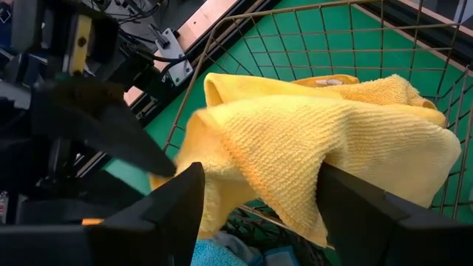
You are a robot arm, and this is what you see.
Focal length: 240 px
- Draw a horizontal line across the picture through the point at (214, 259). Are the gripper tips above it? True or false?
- True.
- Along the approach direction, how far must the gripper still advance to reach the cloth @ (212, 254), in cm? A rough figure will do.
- ~8 cm.
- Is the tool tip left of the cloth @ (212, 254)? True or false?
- False.
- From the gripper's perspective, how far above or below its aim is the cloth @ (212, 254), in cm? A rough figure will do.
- 14 cm down.
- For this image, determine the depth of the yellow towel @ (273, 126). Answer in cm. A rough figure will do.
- ~10 cm.
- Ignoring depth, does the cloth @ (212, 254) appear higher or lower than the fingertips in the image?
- Lower.
